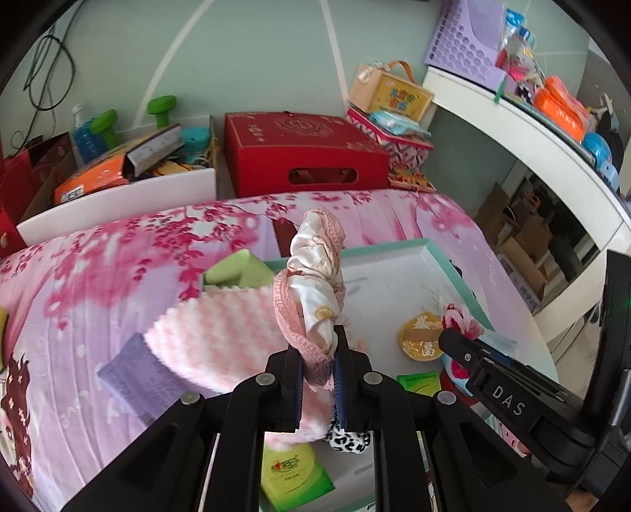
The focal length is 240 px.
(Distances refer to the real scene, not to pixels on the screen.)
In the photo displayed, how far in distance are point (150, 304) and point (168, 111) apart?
1.672 feet

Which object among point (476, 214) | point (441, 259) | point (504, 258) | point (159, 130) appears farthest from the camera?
point (476, 214)

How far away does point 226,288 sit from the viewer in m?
0.209

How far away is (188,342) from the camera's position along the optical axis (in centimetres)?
15.2

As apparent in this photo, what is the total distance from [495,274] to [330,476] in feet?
1.325

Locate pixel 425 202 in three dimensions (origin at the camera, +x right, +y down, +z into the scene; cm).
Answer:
(22.5, -13.9, 44.0)

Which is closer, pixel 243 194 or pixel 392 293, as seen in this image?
pixel 392 293

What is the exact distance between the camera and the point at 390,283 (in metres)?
0.283

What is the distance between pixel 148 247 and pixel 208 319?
0.158 metres

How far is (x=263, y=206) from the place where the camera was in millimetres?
328

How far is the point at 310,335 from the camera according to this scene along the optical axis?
3.96 inches

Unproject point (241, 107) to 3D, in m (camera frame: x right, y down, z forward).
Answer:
(-0.185, -0.416, 0.495)

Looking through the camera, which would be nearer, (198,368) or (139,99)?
(198,368)

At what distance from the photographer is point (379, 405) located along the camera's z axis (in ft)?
0.213

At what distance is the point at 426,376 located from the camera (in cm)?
18.9

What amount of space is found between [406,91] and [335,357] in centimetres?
69.8

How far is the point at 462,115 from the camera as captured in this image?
45.6cm
